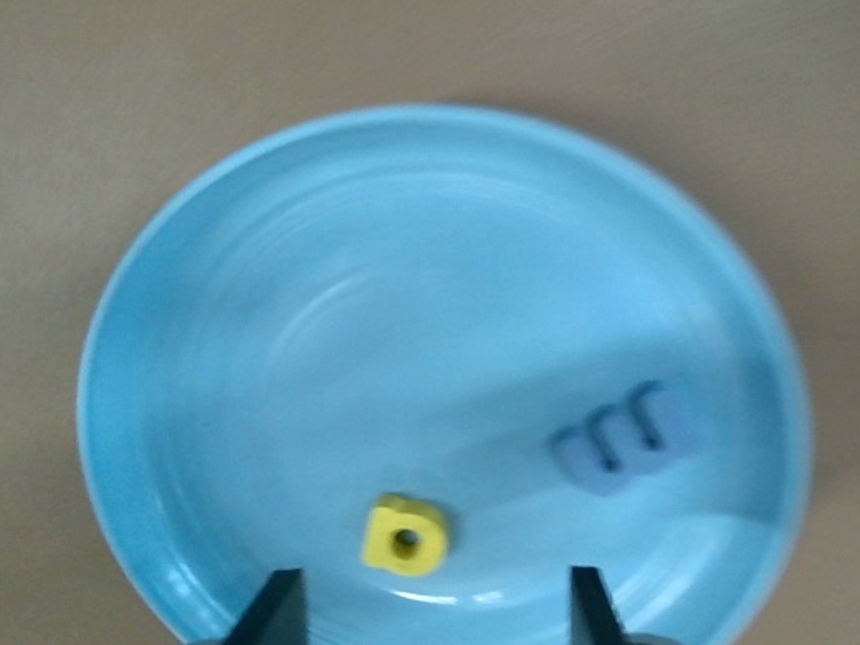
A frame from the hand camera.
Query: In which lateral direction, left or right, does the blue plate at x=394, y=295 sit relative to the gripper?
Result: Left
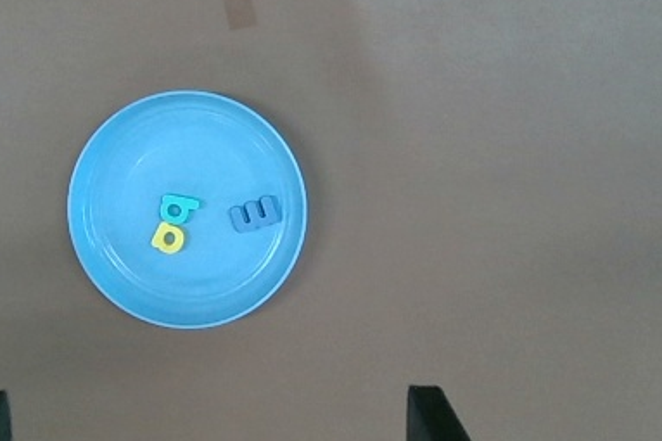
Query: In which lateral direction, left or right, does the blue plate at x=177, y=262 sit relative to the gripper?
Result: Left
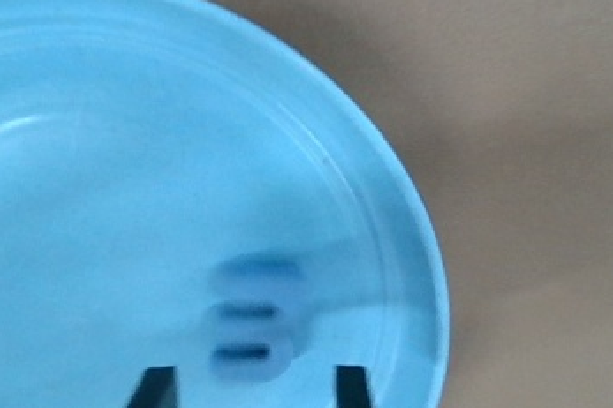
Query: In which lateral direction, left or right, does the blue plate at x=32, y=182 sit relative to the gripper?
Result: Left
